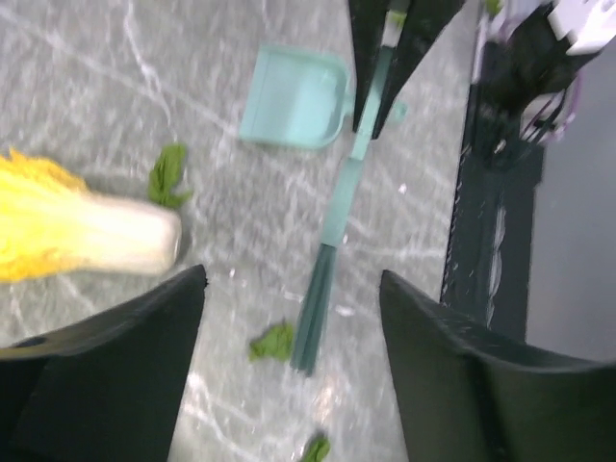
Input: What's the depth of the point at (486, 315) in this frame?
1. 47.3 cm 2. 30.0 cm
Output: 1. 47.3 cm
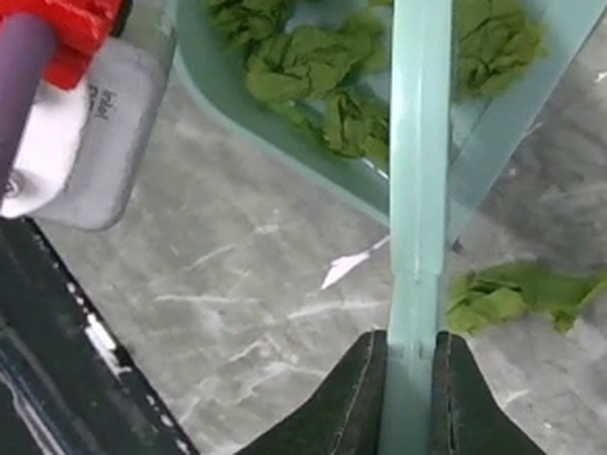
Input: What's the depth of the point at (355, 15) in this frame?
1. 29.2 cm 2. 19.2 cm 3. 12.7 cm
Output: 1. 29.2 cm
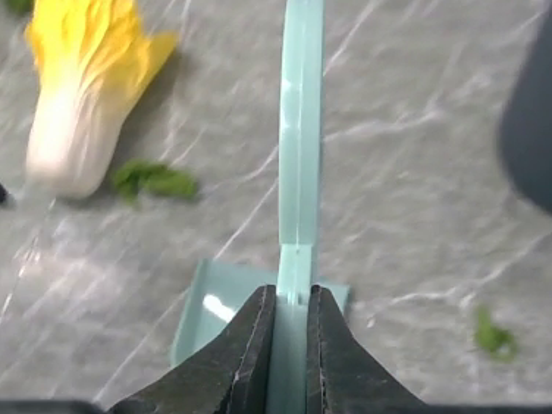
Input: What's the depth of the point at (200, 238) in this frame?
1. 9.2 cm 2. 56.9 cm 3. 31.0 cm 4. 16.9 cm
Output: 2. 56.9 cm
